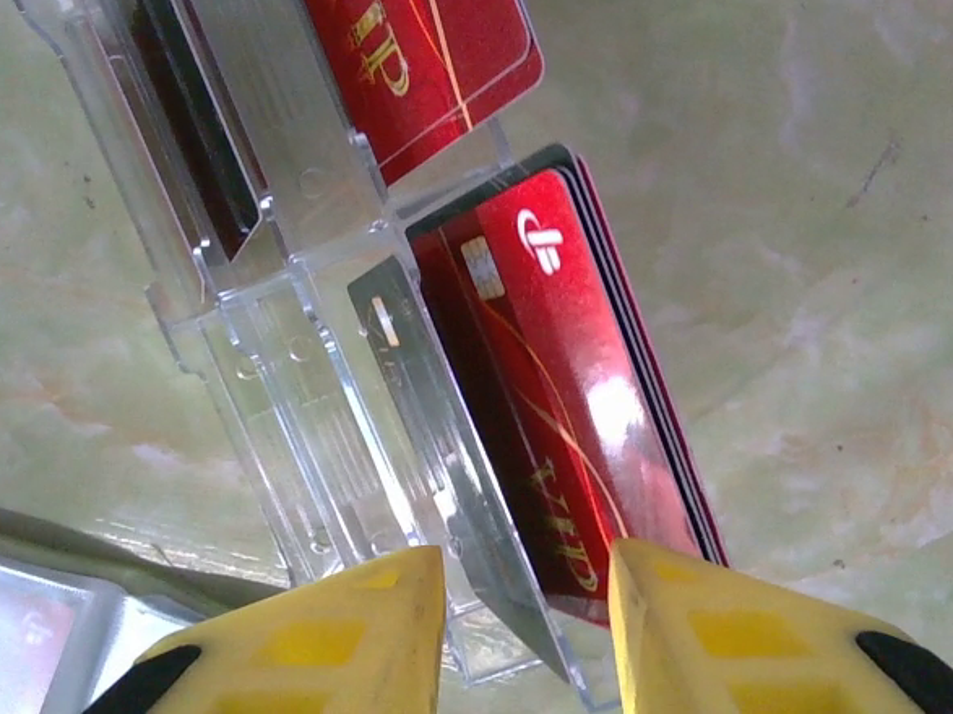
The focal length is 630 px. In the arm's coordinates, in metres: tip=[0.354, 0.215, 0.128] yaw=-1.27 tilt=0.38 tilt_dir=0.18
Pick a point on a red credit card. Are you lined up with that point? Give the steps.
Red credit card: at (419, 17)
Spot straight below the gripper: (518, 494)
Gap right in the picture ≈ -0.015 m
Gap up in the picture ≈ 0.087 m
Picture right, in the arm's axes = (cos(yaw), sin(yaw)) = (cos(-1.27), sin(-1.27)) = (0.296, -0.955)
Picture up, in the arm's axes = (-sin(yaw), cos(yaw)) = (0.955, 0.296)
Move = gap right * picture right + gap up * picture up = -0.015 * (0.296, -0.955) + 0.087 * (0.955, 0.296) = (0.079, 0.040) m
New position = tip + move = (0.354, 0.215) + (0.079, 0.040) = (0.433, 0.255) m
Length of the move = sqrt(0.079^2 + 0.040^2) = 0.089 m
Lined up (within 0.02 m)? 0.089 >= 0.02, so no
